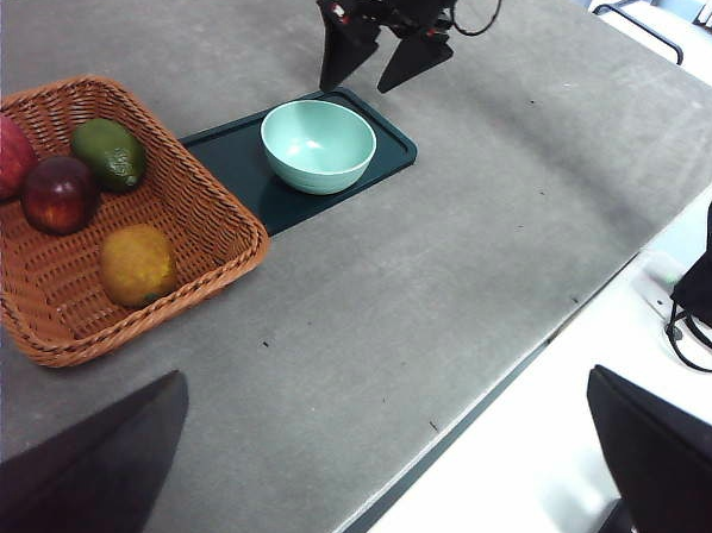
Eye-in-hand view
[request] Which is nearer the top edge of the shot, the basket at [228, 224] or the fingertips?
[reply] the basket at [228, 224]
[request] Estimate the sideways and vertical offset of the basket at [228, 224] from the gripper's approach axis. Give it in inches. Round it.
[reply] 6 inches left, 3 inches down
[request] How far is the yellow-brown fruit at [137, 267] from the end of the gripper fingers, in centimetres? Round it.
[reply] 36 centimetres
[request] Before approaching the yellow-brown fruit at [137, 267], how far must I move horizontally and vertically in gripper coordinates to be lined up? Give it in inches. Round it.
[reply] 8 inches left, 4 inches down
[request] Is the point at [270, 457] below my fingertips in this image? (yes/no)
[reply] yes
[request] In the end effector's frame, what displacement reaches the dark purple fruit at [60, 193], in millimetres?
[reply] 274 millimetres left, 41 millimetres down, 334 millimetres forward
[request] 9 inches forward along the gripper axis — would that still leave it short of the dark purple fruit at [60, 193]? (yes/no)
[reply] yes
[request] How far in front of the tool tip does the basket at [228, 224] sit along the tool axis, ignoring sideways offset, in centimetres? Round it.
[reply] 35 centimetres
